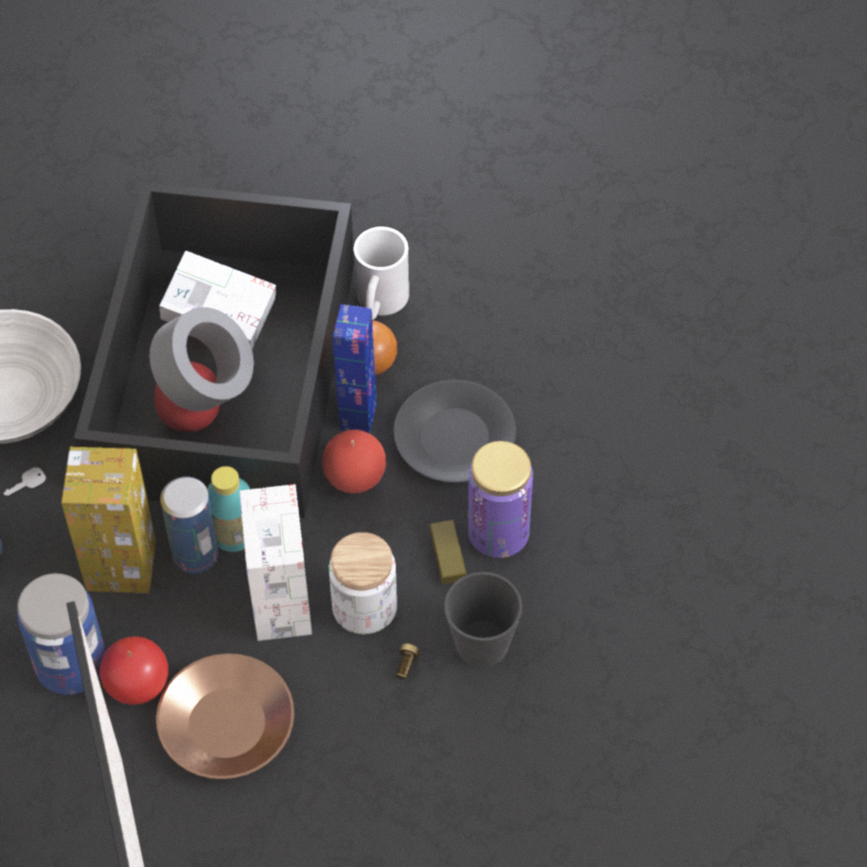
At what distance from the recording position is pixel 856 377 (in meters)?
2.670

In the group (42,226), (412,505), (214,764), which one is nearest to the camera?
(214,764)

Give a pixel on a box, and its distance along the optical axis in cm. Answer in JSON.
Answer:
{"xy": [355, 368], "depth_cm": 251.4}

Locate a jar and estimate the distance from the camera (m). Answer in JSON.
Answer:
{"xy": [499, 499], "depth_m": 2.423}

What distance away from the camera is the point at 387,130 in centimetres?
289.1

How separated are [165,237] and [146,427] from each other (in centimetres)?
27.2

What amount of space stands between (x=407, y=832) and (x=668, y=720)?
1.046ft

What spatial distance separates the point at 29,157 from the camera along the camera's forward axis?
2.869 meters

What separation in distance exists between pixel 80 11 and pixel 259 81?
28.5cm

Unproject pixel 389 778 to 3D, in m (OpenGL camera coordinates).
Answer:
(-0.048, -0.377, -2.383)

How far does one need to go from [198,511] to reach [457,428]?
36.9cm

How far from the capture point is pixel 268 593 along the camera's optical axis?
2388 mm

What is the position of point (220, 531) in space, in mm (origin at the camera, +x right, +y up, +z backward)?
(-245, -113, -2507)

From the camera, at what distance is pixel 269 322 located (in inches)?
106.97

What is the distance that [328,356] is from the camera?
261.4cm

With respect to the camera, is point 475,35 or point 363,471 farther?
point 475,35

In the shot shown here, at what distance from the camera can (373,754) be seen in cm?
239.9

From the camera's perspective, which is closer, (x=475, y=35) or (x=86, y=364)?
(x=86, y=364)

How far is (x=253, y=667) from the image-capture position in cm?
243.7
